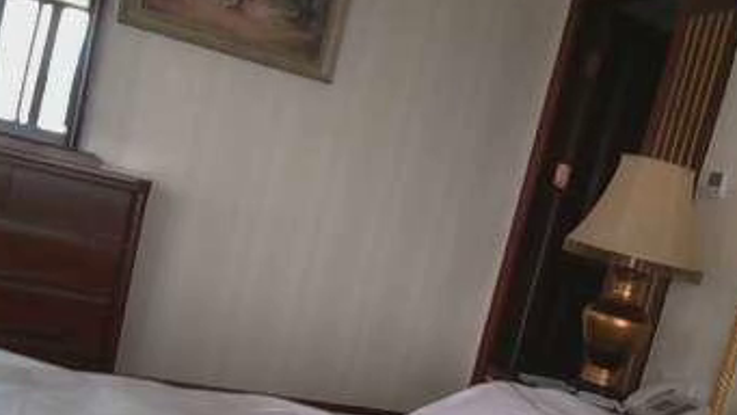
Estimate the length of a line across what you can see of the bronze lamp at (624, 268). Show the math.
Actual span ≈ 58.1 cm
Edge pixels: (584, 335), (686, 167)
Apparent span = √((686 - 584)² + (335 - 167)²) = 197 px
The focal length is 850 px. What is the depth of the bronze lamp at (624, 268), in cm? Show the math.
Distance from the camera = focal length × actual span / apparent span = 850 × 58.1 / 197 = 250.7 cm
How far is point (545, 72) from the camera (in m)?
3.726
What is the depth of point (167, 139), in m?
3.176
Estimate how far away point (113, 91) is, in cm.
306.4
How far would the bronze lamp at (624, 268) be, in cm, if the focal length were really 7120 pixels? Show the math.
Distance from the camera = focal length × actual span / apparent span = 7120 × 58.1 / 197 = 2099.9 cm
